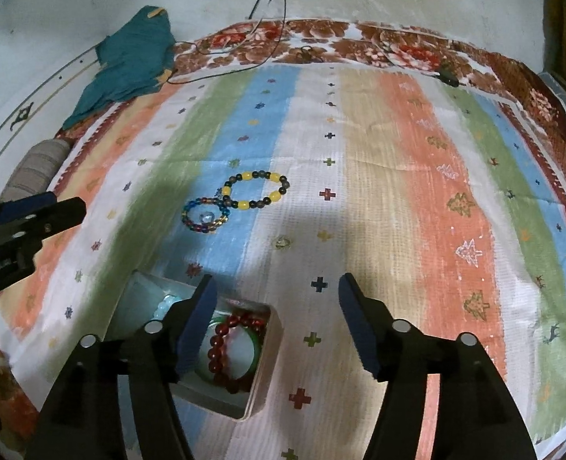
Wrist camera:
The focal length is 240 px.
The range from the camera to point (247, 207) is 11.8 in.
The distance between the lens and the small pale trinket at (283, 242) is 10.6 in.
The distance between the lens and point (295, 362) is 7.7 in.
The photo places point (314, 75) at a depth of 19.7 in.
Seen from the camera, point (463, 347) lies at a depth of 2.3 in.
Straight-line distance, the small pale trinket at (283, 242) to point (356, 87): 16.2 in.
Measured from the camera, point (457, 200) is 10.6 in away.
As the crow flies, point (247, 207) to point (463, 347) is 10.8 in.
